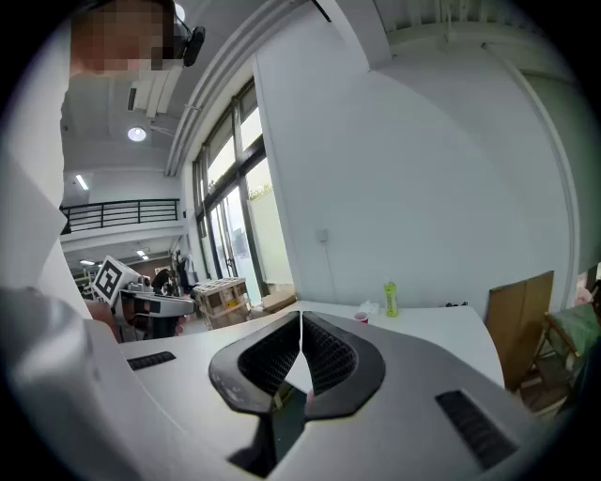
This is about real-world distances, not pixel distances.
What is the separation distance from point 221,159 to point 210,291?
2810 millimetres

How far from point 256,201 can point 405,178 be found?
1769 mm

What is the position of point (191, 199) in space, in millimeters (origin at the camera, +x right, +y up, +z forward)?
(-3336, 1242, 3582)

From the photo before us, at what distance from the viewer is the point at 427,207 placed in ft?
2.053

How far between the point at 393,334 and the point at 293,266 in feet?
3.839

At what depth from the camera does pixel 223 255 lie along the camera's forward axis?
2.651m

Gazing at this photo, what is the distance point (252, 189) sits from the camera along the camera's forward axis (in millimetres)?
2025

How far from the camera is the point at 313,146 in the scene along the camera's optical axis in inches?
38.78

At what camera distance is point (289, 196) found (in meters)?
1.162

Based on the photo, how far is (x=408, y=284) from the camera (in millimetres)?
717

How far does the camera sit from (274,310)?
1081mm

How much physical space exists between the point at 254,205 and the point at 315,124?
135.1cm

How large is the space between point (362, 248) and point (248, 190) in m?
1.901

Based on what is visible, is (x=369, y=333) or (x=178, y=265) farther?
(x=178, y=265)

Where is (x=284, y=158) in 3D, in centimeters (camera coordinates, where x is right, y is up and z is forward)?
(-15.4, 73.3, 115.7)

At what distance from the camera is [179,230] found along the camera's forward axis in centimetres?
388.3

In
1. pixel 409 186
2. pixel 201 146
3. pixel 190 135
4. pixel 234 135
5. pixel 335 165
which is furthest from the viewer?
pixel 201 146

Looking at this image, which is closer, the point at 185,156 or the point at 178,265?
the point at 178,265

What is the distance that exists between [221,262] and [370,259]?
9.548 feet

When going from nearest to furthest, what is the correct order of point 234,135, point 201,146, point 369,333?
point 369,333
point 234,135
point 201,146

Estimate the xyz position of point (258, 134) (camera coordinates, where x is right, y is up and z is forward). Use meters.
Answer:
(-0.645, 1.602, 1.812)

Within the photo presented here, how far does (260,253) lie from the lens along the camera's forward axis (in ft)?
6.529

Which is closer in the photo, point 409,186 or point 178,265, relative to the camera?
point 409,186
